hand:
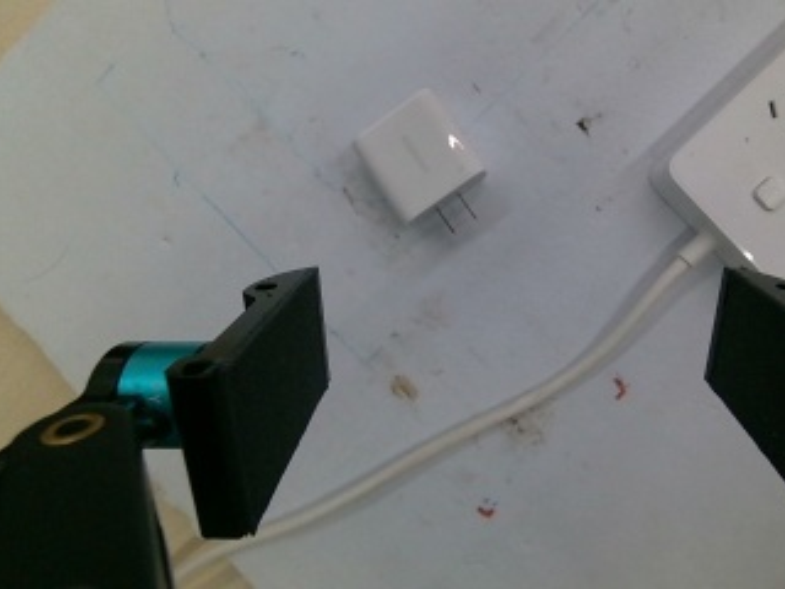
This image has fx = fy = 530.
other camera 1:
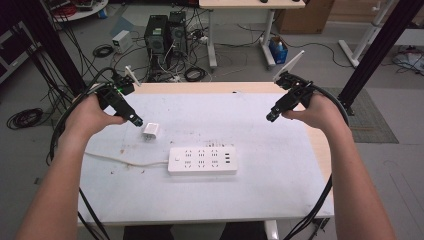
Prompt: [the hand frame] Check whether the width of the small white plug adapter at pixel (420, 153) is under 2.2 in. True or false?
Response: true

